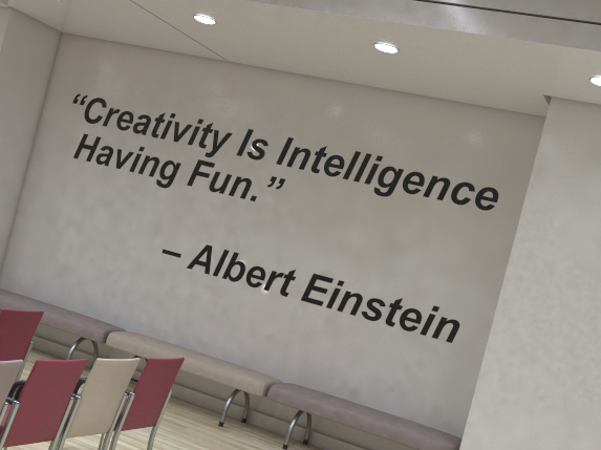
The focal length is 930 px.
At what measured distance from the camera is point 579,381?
7235 millimetres

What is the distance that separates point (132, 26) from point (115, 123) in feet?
4.56

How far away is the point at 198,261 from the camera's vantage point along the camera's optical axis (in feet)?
31.7

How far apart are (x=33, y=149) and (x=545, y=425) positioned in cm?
650

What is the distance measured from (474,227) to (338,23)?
8.39 feet

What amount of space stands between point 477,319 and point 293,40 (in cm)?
299

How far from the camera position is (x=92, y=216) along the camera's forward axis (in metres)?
10.2

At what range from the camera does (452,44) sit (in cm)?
675

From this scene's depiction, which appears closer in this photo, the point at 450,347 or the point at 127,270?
the point at 450,347

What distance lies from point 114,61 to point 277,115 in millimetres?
2134

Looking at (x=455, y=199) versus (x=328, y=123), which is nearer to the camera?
(x=455, y=199)

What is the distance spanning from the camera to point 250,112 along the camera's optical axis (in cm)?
964

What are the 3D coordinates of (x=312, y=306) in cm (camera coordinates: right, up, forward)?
(11, -80, 910)

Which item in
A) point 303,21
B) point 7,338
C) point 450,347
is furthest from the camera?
point 450,347

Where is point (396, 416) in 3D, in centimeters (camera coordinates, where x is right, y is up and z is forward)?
(87, -173, 833)

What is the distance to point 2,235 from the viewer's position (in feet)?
34.6

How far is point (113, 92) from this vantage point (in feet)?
33.9

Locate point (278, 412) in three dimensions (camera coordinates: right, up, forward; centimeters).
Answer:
(-22, -185, 910)

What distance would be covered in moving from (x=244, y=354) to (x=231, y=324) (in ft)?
1.10

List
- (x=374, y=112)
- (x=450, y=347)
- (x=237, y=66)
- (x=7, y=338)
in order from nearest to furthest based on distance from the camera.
(x=7, y=338), (x=450, y=347), (x=374, y=112), (x=237, y=66)

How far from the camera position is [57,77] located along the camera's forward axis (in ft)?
35.0

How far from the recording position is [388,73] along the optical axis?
27.3 feet

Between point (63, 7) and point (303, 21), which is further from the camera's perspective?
point (63, 7)
